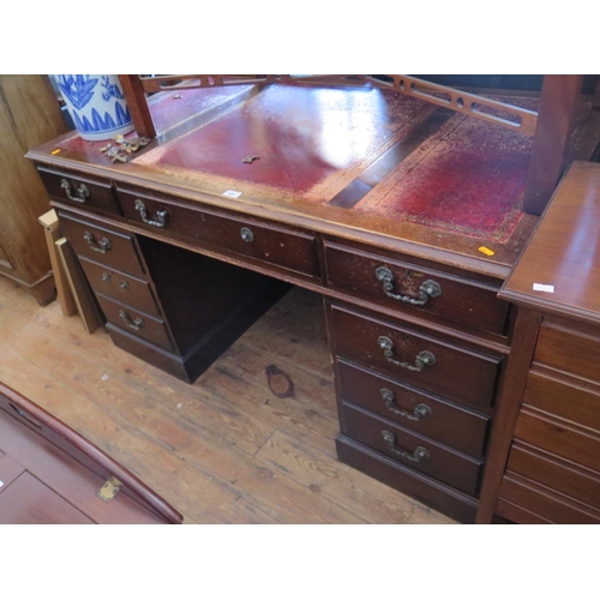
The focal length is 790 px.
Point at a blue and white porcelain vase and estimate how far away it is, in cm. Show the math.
Pixel: (96, 106)
Edge pixels: (58, 75), (127, 132)
Span in the image = sqrt((127 - 58)^2 + (132 - 75)^2) = 89 px
Real span ≈ 28.4 cm
Distance = focal length * real span / span in the image = 790 * 28.4 / 89 = 252.1 cm
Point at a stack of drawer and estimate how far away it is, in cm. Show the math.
Pixel: (414, 378)
Edge pixels: (385, 258), (445, 513)
Span in the image = sqrt((445 - 385)^2 + (513 - 258)^2) = 262 px
Real span ≈ 70.9 cm
Distance = focal length * real span / span in the image = 790 * 70.9 / 262 = 213.8 cm
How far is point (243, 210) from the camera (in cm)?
207.0
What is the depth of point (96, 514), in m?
1.865
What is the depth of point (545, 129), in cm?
176.7
